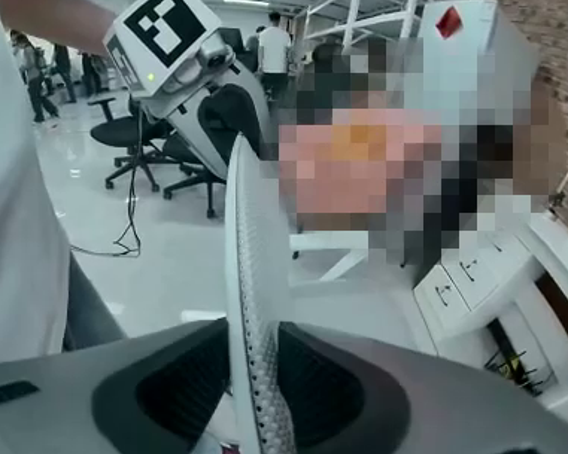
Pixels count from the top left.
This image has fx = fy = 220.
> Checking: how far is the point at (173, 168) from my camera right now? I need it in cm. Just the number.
175.7
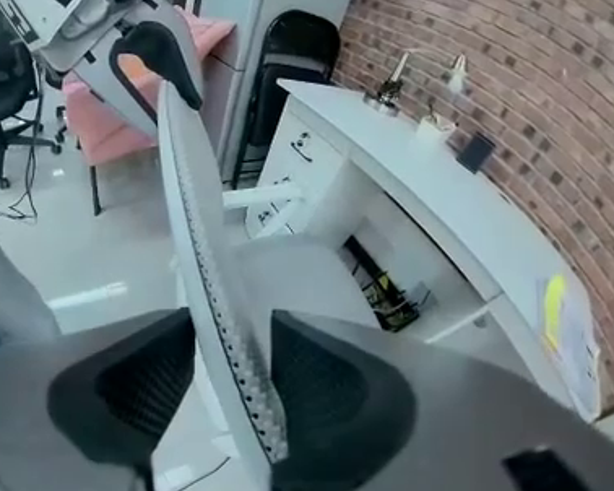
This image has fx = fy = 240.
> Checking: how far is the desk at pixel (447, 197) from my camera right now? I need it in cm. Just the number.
58.5
